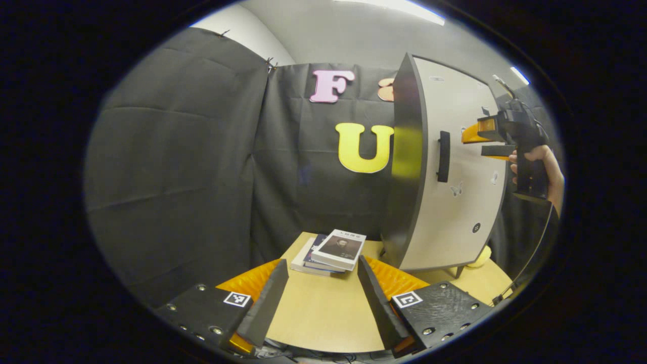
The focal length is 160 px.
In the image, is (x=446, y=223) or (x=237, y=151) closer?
(x=446, y=223)

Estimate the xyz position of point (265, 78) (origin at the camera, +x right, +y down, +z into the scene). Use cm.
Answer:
(-42.5, -89.4, 89.9)

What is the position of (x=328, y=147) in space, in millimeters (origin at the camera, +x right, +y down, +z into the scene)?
(35, -253, 943)

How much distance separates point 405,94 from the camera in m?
0.461

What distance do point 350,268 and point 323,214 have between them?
499 millimetres

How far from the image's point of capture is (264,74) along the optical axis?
34.46 inches

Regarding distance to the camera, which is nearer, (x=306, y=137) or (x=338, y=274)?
(x=338, y=274)

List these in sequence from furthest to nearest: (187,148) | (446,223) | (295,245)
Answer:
(295,245)
(187,148)
(446,223)

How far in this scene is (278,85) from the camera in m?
0.929

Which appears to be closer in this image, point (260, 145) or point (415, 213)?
point (415, 213)

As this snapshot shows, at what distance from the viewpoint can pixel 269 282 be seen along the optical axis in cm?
9.9

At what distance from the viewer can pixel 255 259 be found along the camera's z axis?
101.6 cm

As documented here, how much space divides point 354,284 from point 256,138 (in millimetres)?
1077

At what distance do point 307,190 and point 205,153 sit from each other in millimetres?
636

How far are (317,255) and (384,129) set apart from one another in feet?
2.788

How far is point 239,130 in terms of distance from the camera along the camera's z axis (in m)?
0.824

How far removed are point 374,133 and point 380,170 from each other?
257 millimetres

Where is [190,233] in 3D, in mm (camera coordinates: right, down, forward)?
(-641, 268, 554)

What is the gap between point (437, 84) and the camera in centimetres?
30.2

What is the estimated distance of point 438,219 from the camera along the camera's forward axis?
0.371 m

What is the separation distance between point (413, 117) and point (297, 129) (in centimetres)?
71.7

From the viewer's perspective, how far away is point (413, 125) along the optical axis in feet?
1.408

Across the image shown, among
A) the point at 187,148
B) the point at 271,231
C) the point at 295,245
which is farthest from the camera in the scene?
the point at 271,231
